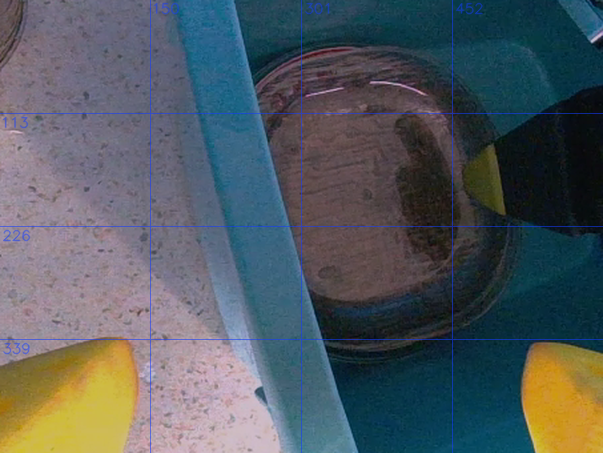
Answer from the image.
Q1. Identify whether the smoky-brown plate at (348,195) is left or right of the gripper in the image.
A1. Confirmed: right.

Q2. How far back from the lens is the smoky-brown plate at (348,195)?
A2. Approximately 28.3 centimeters.

